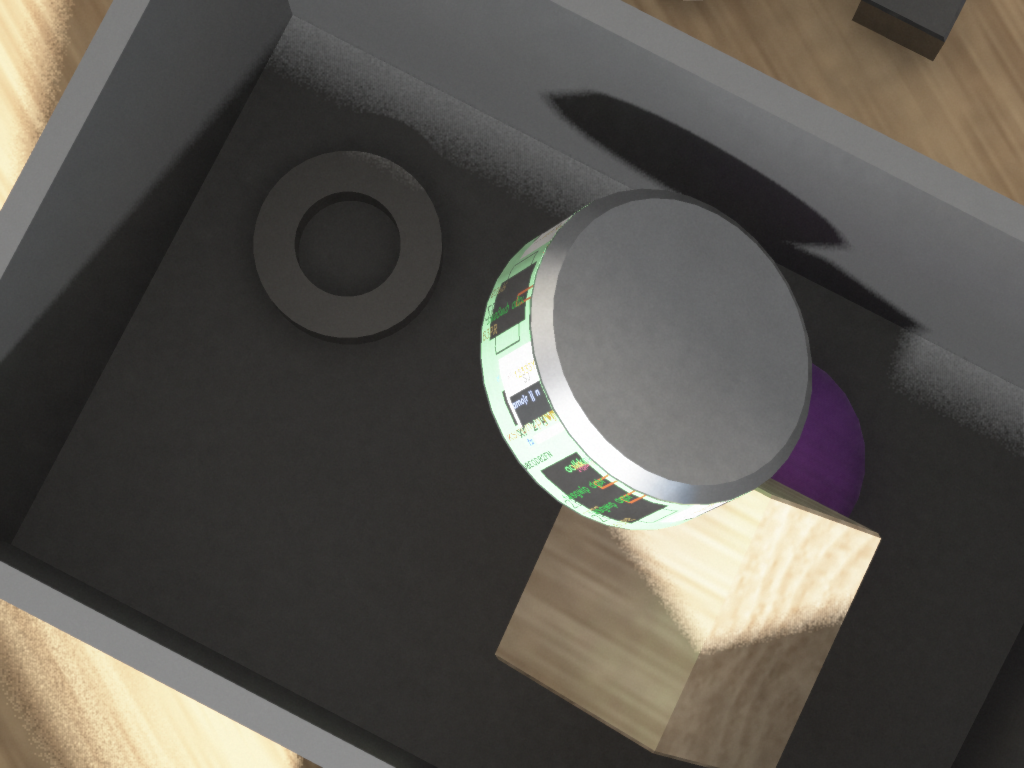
Measured in 3D, the distance from the block at (693, 622) to pixel (781, 240) is 5.9 inches.
Measured in 3D, the distance from pixel (203, 259) to the can at (646, 360) is 8.9 inches.
Measured in 3D, the distance from pixel (386, 106) to pixel (566, 238) is 7.9 inches.
